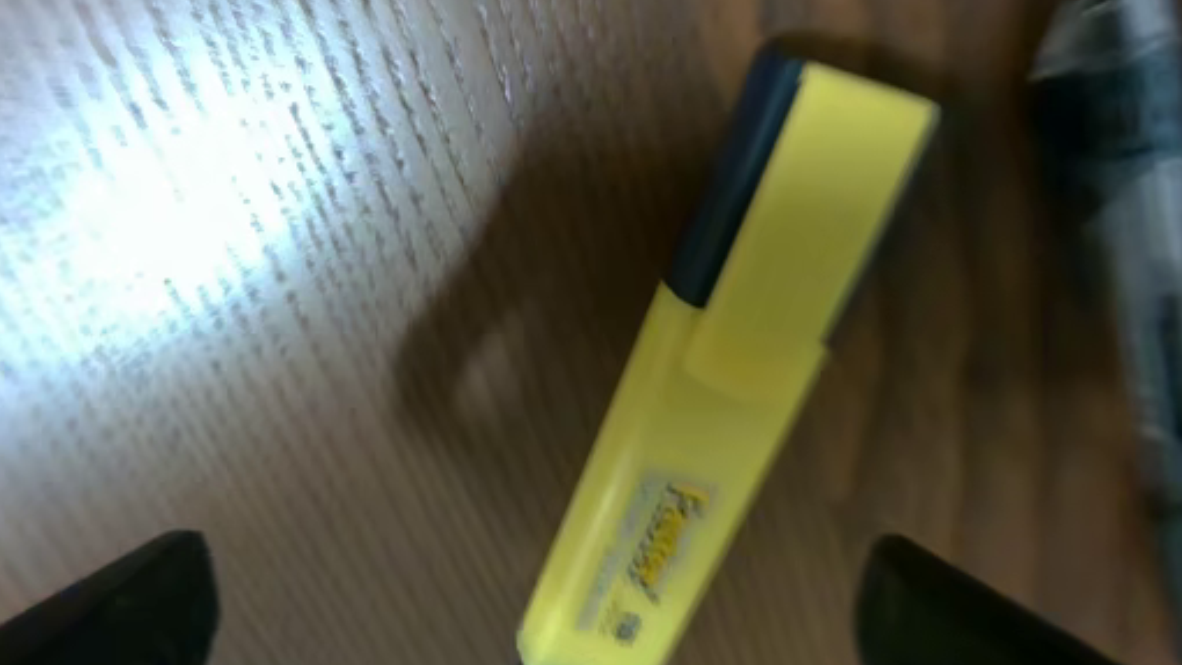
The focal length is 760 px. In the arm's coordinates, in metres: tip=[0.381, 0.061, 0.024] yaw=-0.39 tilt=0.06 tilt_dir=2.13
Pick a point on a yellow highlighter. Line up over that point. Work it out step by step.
Yellow highlighter: at (714, 404)
Where the gripper would land: (533, 426)
Offset right in the image ≈ 0.025 m
Offset up in the image ≈ 0.015 m
Image right, in the arm's axes = (cos(yaw), sin(yaw)) = (cos(-0.39), sin(-0.39)) = (0.925, -0.380)
Image up, in the arm's axes = (-sin(yaw), cos(yaw)) = (0.380, 0.925)
Move = offset right × image right + offset up × image up = 0.025 × (0.925, -0.380) + 0.015 × (0.380, 0.925) = (0.029, 0.004) m
Goal = tip + move = (0.381, 0.061) + (0.029, 0.004) = (0.410, 0.065) m
Length of the move = √(0.029² + 0.004²) = 0.029 m
Lined up already (within 0.02 m)? 0.029 ≥ 0.02, so no
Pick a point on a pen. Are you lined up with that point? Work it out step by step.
Pen: at (1150, 330)
Where the gripper would land: (533, 426)
Offset right in the image ≈ 0.083 m
Offset up in the image ≈ 0.028 m
Image right, in the arm's axes = (cos(yaw), sin(yaw)) = (cos(-0.39), sin(-0.39)) = (0.925, -0.380)
Image up, in the arm's axes = (-sin(yaw), cos(yaw)) = (0.380, 0.925)
Move = offset right × image right + offset up × image up = 0.083 × (0.925, -0.380) + 0.028 × (0.380, 0.925) = (0.087, -0.006) m
Goal = tip + move = (0.381, 0.061) + (0.087, -0.006) = (0.468, 0.055) m
Length of the move = √(0.087² + (-0.006)²) = 0.087 m
Lined up (within 0.02 m)? 0.087 ≥ 0.02, so no
